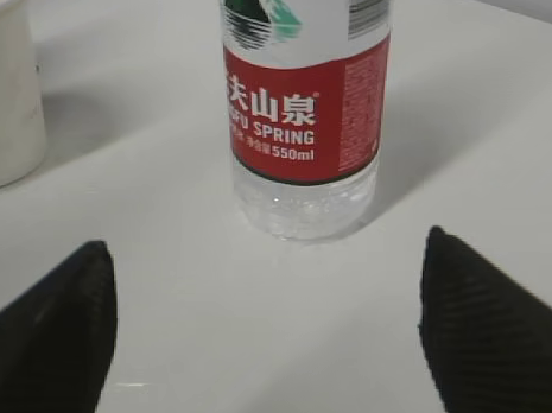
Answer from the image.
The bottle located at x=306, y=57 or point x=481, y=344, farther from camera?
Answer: bottle located at x=306, y=57
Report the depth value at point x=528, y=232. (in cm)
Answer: 24.8
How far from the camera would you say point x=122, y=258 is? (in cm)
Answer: 24.6
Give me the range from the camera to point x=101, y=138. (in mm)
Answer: 313
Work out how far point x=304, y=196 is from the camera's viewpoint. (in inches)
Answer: 9.2
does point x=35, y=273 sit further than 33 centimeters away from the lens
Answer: No
